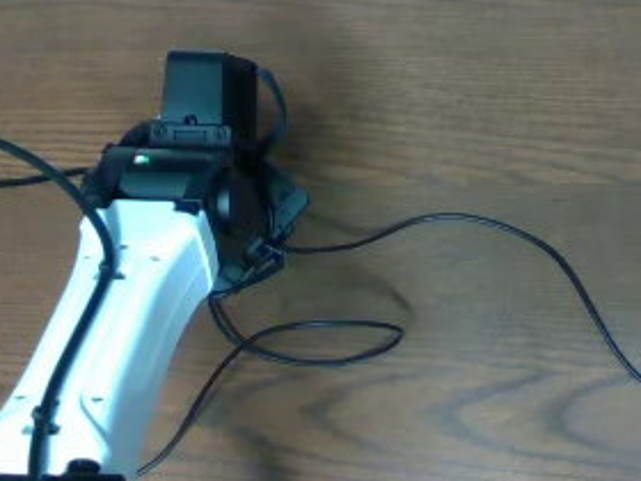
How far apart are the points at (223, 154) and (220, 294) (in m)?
0.190
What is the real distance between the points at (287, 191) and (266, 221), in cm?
3.8
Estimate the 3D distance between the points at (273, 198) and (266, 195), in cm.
0.5
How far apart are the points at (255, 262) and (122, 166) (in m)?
0.190
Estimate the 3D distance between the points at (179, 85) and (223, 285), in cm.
17.3
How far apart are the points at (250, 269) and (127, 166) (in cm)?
19.3
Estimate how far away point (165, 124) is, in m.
0.646
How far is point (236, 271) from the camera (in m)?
0.765
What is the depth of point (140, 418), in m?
0.501
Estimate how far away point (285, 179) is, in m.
0.769
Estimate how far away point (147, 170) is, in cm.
58.5
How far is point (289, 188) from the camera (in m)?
0.769
